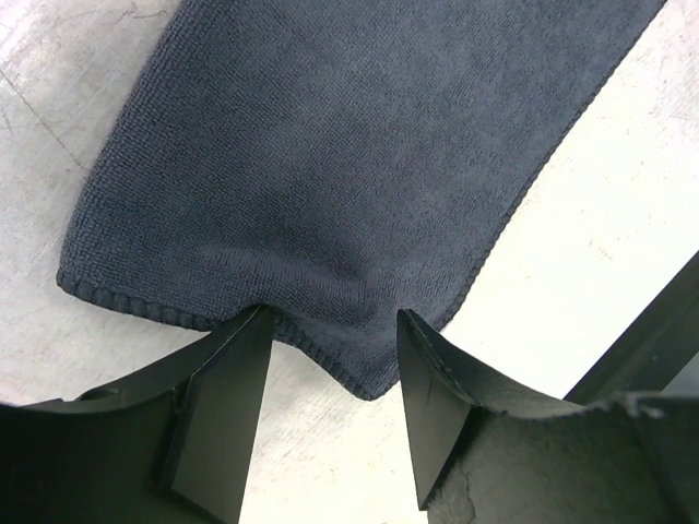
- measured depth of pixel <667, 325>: 33.6 centimeters
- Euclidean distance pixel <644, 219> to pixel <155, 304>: 26.9 centimeters
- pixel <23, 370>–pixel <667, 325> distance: 40.9 centimeters
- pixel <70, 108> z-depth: 10.9 centimeters
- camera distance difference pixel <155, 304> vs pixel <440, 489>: 5.0 centimeters
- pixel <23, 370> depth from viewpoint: 13.1 centimeters
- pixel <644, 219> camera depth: 25.4 centimeters
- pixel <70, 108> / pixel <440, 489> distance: 12.5 centimeters
